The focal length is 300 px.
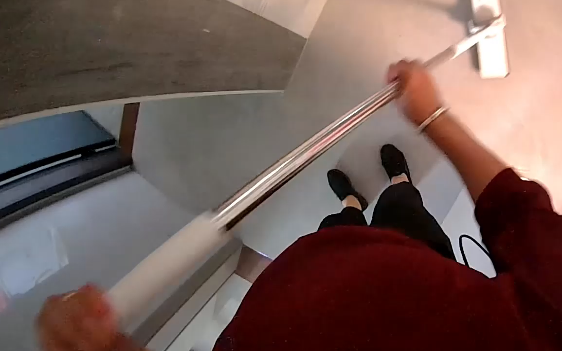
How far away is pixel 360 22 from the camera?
1.172 meters

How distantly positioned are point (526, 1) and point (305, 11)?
902 mm

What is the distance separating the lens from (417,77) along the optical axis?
383mm

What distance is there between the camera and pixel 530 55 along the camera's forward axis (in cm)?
80.9

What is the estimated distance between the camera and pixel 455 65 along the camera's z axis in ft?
3.195

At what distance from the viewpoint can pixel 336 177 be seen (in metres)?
1.356

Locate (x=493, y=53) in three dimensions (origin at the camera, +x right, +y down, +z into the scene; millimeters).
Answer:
(783, -475, 865)

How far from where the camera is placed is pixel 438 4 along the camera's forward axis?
982 mm

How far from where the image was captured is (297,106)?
150.8 cm

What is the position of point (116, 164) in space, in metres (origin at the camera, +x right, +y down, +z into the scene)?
(-1.215, -0.062, 1.943)

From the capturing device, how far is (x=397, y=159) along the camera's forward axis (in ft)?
3.862

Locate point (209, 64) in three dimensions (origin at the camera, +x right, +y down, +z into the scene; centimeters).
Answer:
(-21.0, -29.4, 77.8)

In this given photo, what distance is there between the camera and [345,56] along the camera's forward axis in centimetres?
127.6
